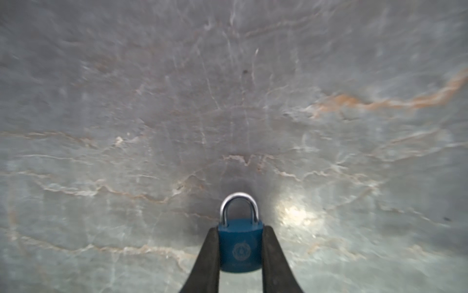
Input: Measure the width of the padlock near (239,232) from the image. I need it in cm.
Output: Something like 2.3 cm.
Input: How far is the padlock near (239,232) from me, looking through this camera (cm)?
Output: Close to 8.6 cm.
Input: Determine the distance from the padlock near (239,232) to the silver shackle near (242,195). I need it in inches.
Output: About 0.9 in, straight-line.
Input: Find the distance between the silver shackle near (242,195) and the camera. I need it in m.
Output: Approximately 0.103 m.
